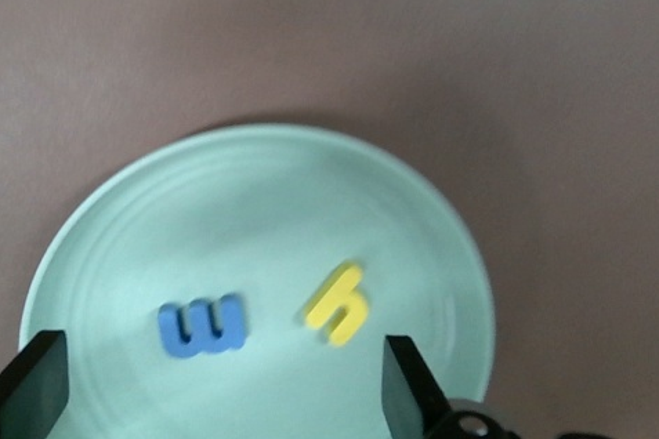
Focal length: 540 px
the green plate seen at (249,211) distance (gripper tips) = 0.079 metres
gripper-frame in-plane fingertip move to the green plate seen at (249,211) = 0.005 metres right / 0.033 metres up
